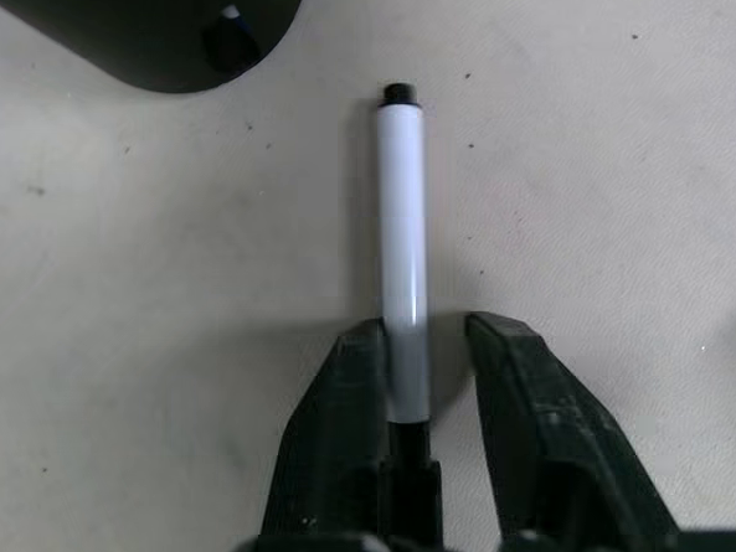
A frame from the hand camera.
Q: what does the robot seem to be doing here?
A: looks like picking up a marker
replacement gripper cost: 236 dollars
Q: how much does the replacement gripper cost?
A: 236 dollars
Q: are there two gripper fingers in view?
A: yes, two of them
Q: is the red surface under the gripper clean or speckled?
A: it's speckled, but pale grey, not red
Q: Depth difference? the point at [180, 330] vs. the point at [540, 409]. Measure in meters. Answer in a sentence.
A: Relative to the point at [540, 409], the point at [180, 330] is further back by 0.044m.
